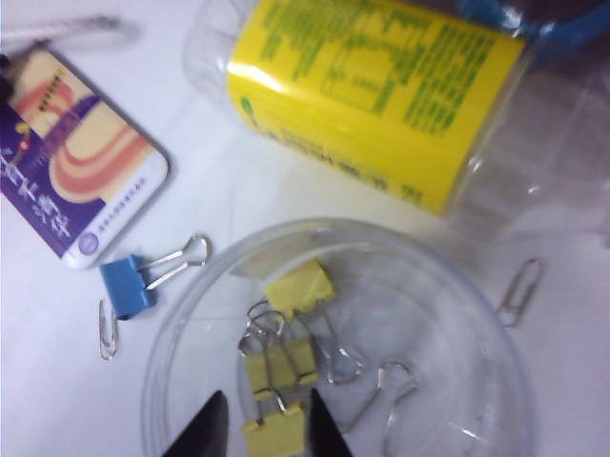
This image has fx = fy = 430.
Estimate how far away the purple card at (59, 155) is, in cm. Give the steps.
Physical span ~ 7.0 cm
Edges: (13, 204), (110, 103)
Span in the image = sqrt((110 - 13)**2 + (204 - 103)**2) = 140 px
Depth = focal length * physical span / span in the image = 430 * 7.0 / 140 = 21.5 cm
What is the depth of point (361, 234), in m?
0.180
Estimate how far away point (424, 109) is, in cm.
12.6
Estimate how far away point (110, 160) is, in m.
0.211
